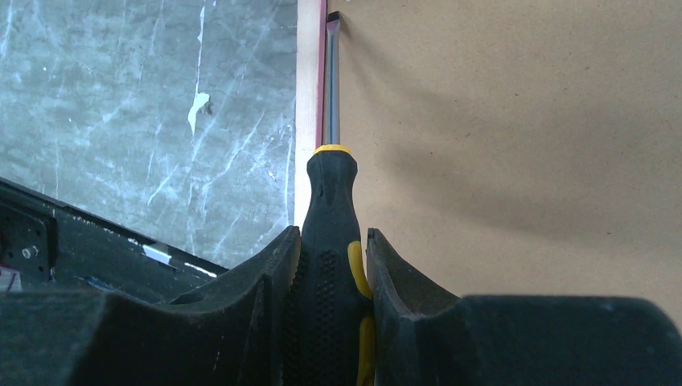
**Question:** How long would a straight line from point column 314, row 199 to point column 612, row 199 be? Measure in inches. Use a full sentence.
**Answer:** The distance from point column 314, row 199 to point column 612, row 199 is 6.7in.

**Question:** What is the distance between point column 441, row 22 and point column 24, row 157, measured point to point? Measure in inches. Use a full sentence.
**Answer:** A string stretched from point column 441, row 22 to point column 24, row 157 would measure 15.0in.

**Question:** i need the depth for point column 441, row 22
Measure in inches. Use a full sentence.
**Answer:** Point column 441, row 22 has a depth from the camera of 7.6in.

**Question:** Measure the straight-line distance from point column 459, row 146 to point column 112, row 170. Measure in inches. Tell me briefly.
**Answer:** Straight-line distance, point column 459, row 146 to point column 112, row 170: 11.1in.

**Question:** How far back from the lens is point column 314, row 199? Measure in inches. Tell me briefly.
**Answer:** The camera is separated from point column 314, row 199 by 5.1in.

**Question:** depth of point column 112, row 170
Measure in inches. Use a full sentence.
**Answer:** As far as I can tell, point column 112, row 170 is 11.6in from the camera.

**Question:** Compute the depth of point column 183, row 57 in camera coordinates. Measure in inches. Use a full sentence.
**Answer:** The distance between the lens and point column 183, row 57 is 9.7in.

